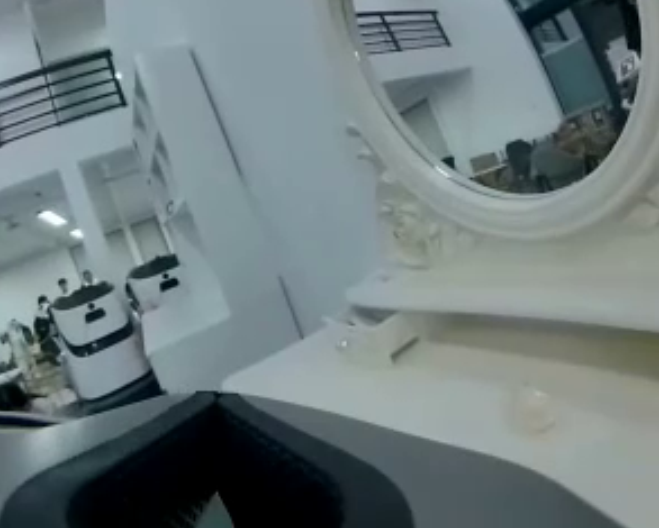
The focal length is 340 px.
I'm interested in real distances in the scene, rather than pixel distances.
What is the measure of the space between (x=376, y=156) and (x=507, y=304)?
36.0 centimetres

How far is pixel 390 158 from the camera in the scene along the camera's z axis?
629mm

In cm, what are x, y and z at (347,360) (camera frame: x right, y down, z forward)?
(3.6, 17.7, 63.9)

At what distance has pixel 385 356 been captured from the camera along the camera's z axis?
568 mm

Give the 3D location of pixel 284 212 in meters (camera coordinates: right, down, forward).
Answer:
(-0.148, -0.175, 1.147)

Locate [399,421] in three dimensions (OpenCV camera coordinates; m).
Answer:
(0.097, 0.204, 0.446)

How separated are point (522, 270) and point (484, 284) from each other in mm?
60

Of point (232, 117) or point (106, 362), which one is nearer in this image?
point (232, 117)

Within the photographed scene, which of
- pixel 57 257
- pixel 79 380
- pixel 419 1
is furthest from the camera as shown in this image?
pixel 57 257

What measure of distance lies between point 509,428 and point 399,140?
47.9 cm

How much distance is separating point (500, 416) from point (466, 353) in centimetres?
15.8

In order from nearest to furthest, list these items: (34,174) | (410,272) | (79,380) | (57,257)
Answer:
(410,272) < (79,380) < (34,174) < (57,257)

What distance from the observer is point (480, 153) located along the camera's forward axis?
53.7 centimetres

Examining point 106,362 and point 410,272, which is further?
point 106,362

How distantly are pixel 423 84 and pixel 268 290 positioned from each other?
100.2 centimetres

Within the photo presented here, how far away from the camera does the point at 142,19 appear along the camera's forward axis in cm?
154.6

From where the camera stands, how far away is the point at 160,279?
242.4 centimetres

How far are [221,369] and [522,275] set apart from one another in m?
1.117

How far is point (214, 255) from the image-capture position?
1.259m

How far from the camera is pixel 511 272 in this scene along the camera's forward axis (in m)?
0.530

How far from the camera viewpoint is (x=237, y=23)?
0.870 m

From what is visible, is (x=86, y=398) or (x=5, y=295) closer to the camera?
(x=86, y=398)

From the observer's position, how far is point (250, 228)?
52.12 inches
